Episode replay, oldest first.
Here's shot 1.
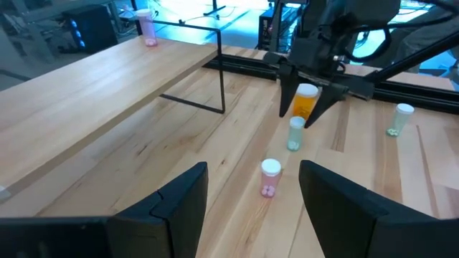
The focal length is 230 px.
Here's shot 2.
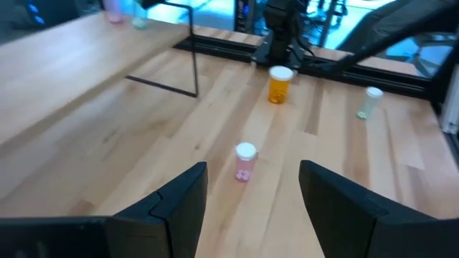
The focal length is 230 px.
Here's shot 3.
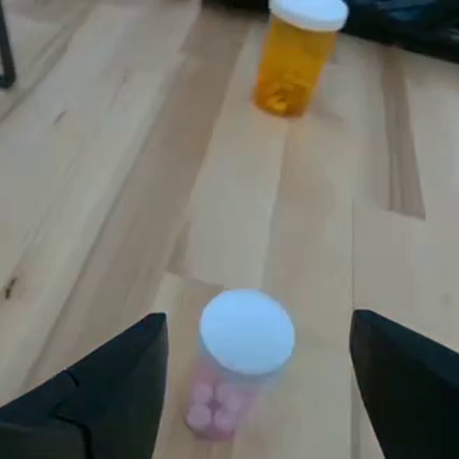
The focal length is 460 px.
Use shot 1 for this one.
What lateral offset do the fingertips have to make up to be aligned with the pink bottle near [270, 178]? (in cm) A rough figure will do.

Right: 4 centimetres.

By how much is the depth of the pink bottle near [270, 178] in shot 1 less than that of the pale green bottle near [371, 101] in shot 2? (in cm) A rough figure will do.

12 centimetres.

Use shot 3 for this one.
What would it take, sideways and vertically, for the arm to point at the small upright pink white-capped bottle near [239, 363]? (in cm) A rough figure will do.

Left: 0 centimetres and down: 1 centimetre.

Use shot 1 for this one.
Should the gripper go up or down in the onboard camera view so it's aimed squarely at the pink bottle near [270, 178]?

Down.

